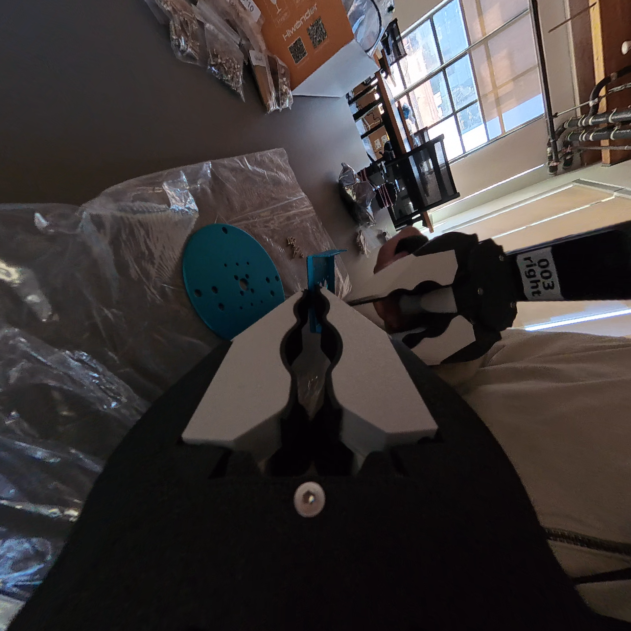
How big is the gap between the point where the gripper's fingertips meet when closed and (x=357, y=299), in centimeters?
3.2

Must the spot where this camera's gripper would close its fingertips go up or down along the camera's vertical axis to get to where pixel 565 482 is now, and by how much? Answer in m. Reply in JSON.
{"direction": "down", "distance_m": 0.147}

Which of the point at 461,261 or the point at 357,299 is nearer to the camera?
the point at 357,299

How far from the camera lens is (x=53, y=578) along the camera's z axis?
4.4 cm

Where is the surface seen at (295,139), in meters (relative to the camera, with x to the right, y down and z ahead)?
(-0.023, -0.200, 0.301)

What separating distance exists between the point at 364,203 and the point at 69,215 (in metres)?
0.349

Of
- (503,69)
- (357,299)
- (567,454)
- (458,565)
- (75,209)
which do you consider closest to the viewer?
(458,565)

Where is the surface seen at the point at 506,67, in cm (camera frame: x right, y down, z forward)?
(325.6, -421.7, 450.3)

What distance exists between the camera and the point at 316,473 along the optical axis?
0.184 meters

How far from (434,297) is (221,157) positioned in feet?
0.632

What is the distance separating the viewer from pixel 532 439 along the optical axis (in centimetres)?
24.6

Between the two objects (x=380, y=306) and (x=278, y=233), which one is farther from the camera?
(x=380, y=306)

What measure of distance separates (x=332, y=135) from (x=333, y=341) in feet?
1.465

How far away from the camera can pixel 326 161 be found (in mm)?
370

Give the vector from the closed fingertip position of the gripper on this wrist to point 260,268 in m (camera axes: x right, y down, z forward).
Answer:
(-0.039, -0.019, 0.035)

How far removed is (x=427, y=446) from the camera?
63 millimetres

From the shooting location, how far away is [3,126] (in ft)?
0.300

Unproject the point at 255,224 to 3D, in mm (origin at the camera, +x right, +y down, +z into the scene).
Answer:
(-45, -68, 197)

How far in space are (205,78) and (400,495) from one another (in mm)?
266

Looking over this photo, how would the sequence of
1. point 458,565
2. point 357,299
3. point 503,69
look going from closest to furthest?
point 458,565 < point 357,299 < point 503,69

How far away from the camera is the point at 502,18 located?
4.240 m

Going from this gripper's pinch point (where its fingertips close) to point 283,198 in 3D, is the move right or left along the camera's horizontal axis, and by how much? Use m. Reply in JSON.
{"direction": "left", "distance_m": 0.029}

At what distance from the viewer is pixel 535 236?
3448 mm

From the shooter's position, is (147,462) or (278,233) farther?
(278,233)

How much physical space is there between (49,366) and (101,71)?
0.139m

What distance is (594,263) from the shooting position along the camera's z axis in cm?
16.4

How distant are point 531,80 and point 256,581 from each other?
7.023 m
